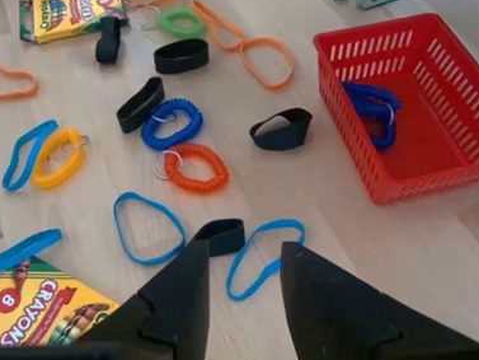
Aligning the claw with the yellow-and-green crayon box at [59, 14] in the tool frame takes 17.7 cm to the left and 7.6 cm up.
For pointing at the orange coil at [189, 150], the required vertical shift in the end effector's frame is down.
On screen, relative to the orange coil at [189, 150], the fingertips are lower.
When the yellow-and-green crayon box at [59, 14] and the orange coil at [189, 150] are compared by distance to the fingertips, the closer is the orange coil.
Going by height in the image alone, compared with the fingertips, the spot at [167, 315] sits lower.
